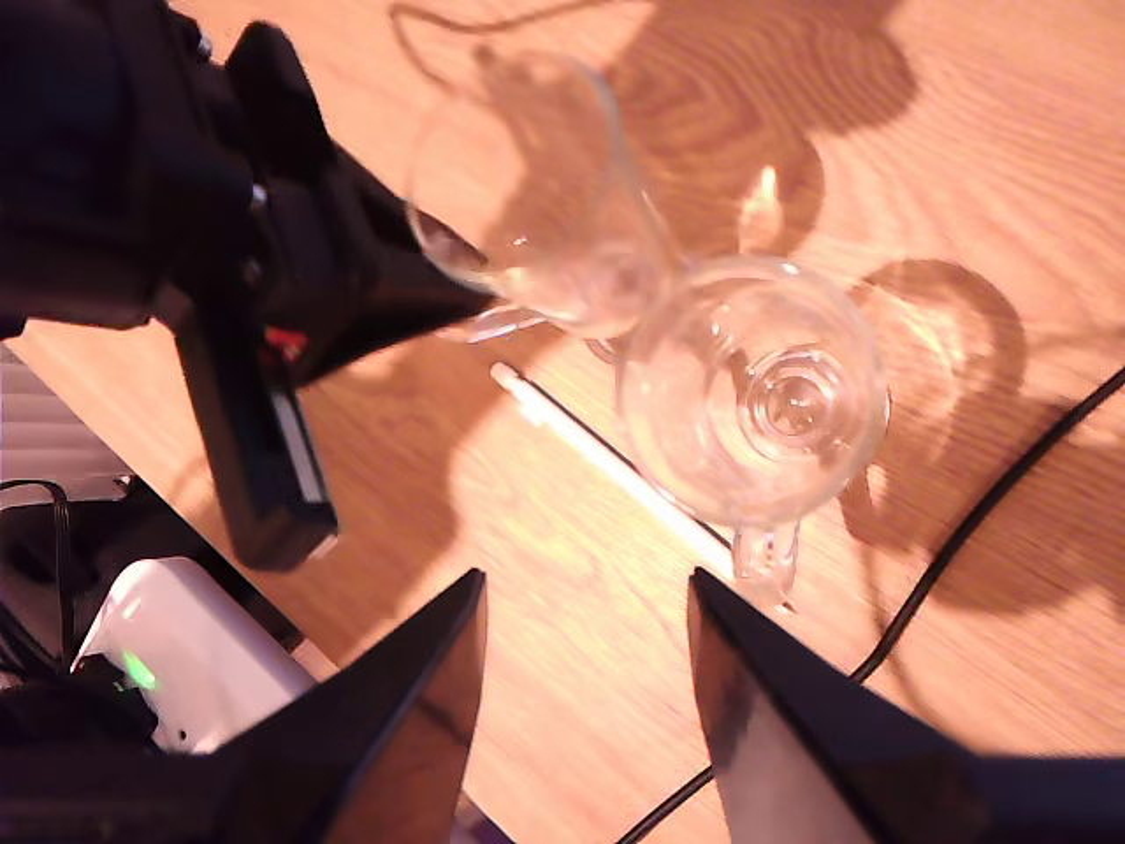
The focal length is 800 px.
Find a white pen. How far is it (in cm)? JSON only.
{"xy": [540, 408], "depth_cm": 32.2}
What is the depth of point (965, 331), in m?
0.266
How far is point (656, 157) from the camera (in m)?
0.309
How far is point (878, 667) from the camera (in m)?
0.274
